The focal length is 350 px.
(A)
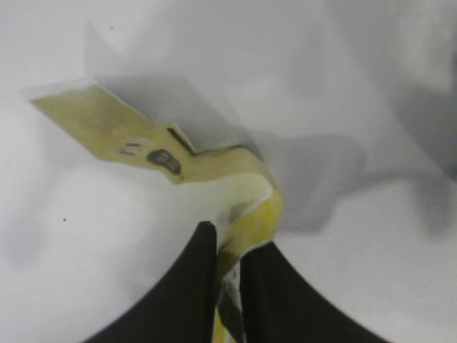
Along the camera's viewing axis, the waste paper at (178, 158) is 110 mm out.
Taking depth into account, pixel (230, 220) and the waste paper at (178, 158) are 26 mm apart.
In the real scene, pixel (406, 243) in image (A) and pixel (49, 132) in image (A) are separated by 129 mm, point to point.
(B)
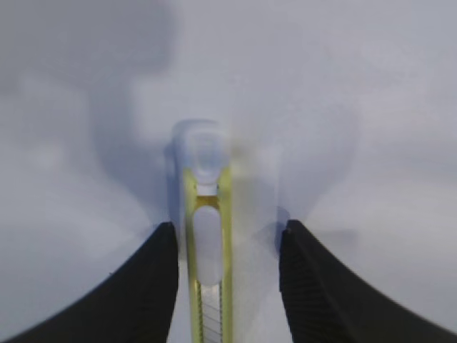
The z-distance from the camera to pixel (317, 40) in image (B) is 107 mm.
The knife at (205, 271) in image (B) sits 114 mm from the camera.
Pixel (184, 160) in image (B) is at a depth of 107 mm.
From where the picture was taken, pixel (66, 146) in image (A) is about 120 mm away.
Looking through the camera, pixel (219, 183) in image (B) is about 108 mm away.
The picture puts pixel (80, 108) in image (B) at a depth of 113 mm.
